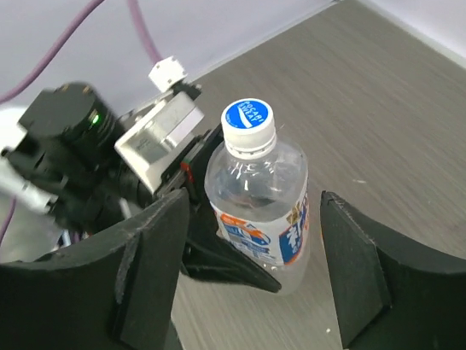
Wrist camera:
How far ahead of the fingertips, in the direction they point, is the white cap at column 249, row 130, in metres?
It's 0.04 metres.

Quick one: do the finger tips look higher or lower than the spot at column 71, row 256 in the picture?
In the picture, the finger tips appear higher than the spot at column 71, row 256.

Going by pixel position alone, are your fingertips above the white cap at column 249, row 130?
No.

